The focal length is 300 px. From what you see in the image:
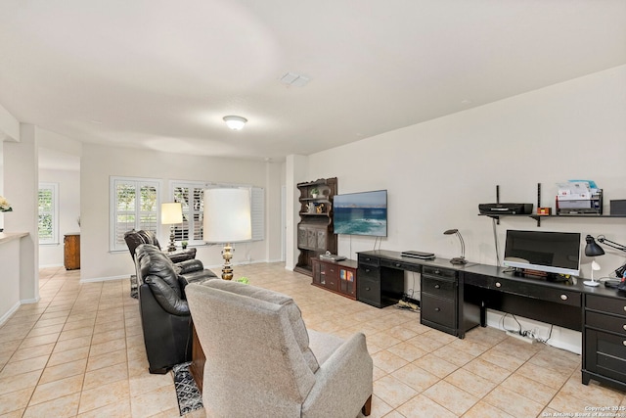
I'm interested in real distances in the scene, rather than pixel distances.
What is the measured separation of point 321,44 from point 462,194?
8.68ft

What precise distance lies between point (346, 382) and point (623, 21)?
9.85ft

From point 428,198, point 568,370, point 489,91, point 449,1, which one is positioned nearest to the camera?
point 449,1

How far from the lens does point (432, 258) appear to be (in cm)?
385

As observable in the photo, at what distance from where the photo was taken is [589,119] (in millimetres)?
2848

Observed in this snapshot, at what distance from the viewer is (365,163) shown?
529 cm

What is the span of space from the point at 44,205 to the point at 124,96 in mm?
6050

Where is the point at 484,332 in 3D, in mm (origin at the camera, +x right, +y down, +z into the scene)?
(1965, 1411, 3396)

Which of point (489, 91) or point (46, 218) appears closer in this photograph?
point (489, 91)

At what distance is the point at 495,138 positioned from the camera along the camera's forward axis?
3.51 m

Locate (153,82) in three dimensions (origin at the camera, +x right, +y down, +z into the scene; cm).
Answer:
(-160, -127, 297)

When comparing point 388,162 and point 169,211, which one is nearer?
point 388,162

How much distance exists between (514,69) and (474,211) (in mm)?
1642

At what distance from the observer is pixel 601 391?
227 cm

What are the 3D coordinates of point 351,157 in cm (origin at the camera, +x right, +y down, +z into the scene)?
(73, -98, 558)

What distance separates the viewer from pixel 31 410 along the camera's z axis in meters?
2.04

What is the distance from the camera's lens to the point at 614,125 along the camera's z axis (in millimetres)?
2705

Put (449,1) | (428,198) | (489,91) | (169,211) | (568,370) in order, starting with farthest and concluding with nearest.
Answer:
(169,211) → (428,198) → (489,91) → (568,370) → (449,1)

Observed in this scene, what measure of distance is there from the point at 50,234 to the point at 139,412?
7483 mm

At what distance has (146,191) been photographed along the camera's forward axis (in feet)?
20.5

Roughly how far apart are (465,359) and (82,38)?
13.6 feet

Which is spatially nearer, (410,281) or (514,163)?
(514,163)

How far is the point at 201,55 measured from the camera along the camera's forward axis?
8.05 ft
